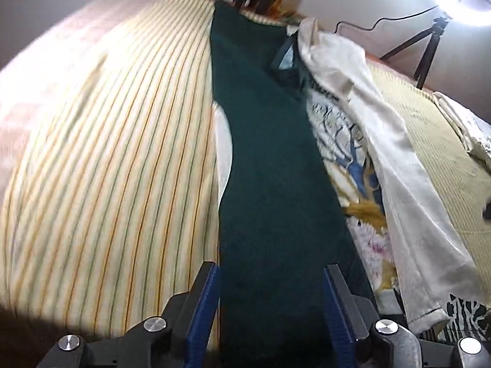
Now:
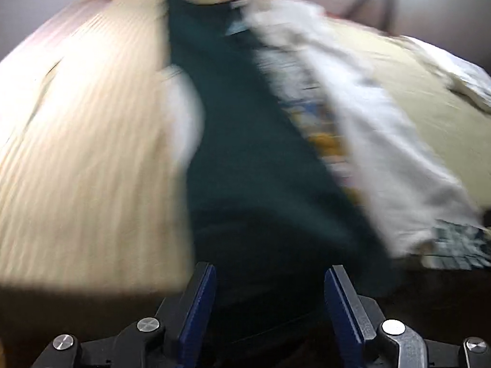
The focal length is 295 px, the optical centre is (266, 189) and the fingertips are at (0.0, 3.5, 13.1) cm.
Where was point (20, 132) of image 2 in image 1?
[61, 135]
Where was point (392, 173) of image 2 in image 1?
[419, 249]
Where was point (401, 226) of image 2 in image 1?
[422, 302]
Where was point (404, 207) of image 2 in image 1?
[426, 284]
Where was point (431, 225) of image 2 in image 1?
[446, 301]
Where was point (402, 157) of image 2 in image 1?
[429, 233]
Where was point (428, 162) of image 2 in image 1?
[450, 238]
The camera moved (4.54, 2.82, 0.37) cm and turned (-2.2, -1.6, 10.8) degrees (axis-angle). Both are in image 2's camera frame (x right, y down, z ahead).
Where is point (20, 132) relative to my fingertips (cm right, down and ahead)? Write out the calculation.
Match in image 1: (61, 135)
Lens distortion: too large to triangulate
Estimated depth: about 16.6 cm
Right of the camera: about -19.1 cm
Down from the camera: about -4.4 cm
Offset = (right, down, depth) - fingertips = (-19.1, -4.4, 16.6) - (0.0, 3.5, 13.1) = (-19.1, -7.9, 3.5) cm
Between the fingers? no
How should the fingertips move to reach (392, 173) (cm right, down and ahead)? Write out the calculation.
Match in image 1: (419, 249)
Lens distortion: too large to triangulate
Estimated depth: about 21.8 cm
Right of the camera: about 9.9 cm
Down from the camera: about -1.2 cm
Offset = (right, down, depth) - fingertips = (9.9, -1.2, 21.8) - (0.0, 3.5, 13.1) = (9.9, -4.7, 8.7) cm
Between the fingers? no
